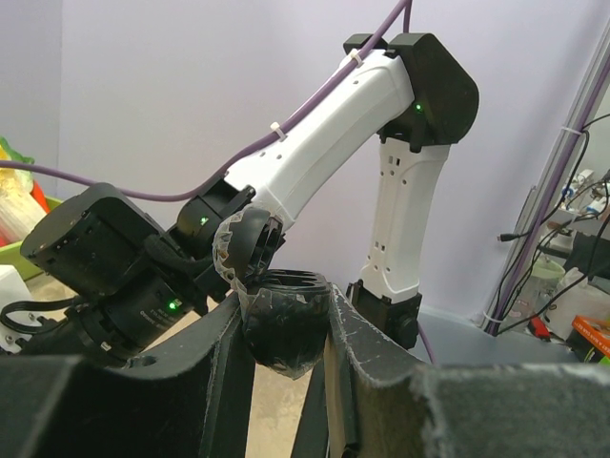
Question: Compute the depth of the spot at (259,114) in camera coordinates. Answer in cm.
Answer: roughly 74.8 cm

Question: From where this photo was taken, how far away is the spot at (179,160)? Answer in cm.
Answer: roughly 80.4 cm

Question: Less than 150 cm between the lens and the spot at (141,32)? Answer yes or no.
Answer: yes

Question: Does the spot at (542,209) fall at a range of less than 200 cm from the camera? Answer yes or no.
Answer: yes

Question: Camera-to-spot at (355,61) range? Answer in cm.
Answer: roughly 32.9 cm

